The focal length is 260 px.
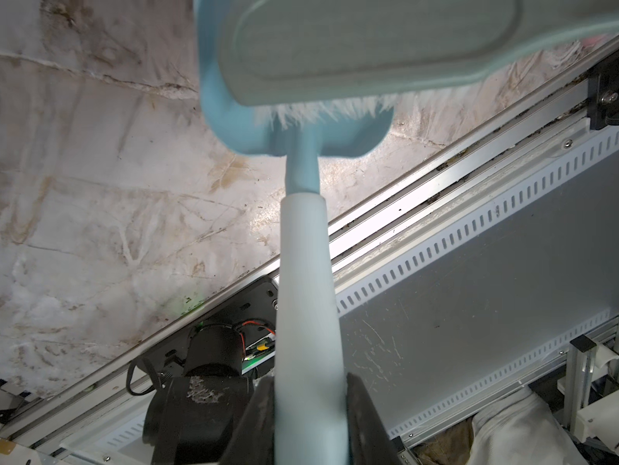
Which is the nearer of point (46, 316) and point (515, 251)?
point (46, 316)

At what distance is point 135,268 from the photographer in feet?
0.91

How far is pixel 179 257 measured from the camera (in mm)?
282

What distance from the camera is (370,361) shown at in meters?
0.42

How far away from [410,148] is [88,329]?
0.41 metres

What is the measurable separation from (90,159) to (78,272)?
115mm

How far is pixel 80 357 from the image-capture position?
310 mm

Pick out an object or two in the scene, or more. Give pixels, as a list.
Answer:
- light-blue hand trowel [307,281]

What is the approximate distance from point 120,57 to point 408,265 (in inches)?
13.93

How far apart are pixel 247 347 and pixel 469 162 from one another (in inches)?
13.74

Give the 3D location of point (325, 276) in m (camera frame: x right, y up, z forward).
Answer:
(0.005, -0.014, 0.085)

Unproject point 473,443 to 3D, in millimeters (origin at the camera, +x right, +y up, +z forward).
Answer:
(462, -555, 707)

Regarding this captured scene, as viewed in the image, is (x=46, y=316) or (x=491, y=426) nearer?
(x=46, y=316)

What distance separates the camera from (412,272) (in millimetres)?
355

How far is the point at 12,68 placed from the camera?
0.646 ft

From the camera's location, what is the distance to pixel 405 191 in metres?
0.30

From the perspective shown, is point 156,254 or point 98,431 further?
point 98,431

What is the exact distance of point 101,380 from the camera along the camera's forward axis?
1.096 ft
